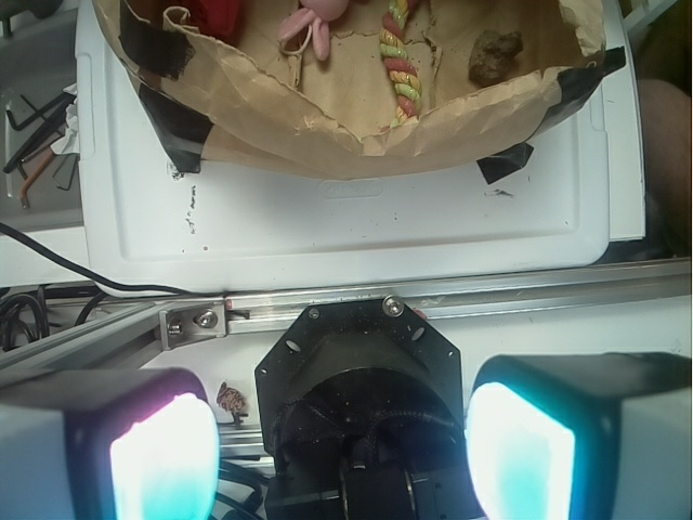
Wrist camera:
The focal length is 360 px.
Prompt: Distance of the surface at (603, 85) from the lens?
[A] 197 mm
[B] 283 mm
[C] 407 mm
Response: B

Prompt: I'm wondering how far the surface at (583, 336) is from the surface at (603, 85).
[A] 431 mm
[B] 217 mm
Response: B

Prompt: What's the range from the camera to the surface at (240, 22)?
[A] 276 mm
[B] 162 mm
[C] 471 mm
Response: A

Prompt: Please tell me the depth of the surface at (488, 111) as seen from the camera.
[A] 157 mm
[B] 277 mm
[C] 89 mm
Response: A

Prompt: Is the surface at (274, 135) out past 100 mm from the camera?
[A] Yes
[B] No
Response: A

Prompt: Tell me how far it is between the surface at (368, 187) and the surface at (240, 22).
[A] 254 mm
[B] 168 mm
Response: B

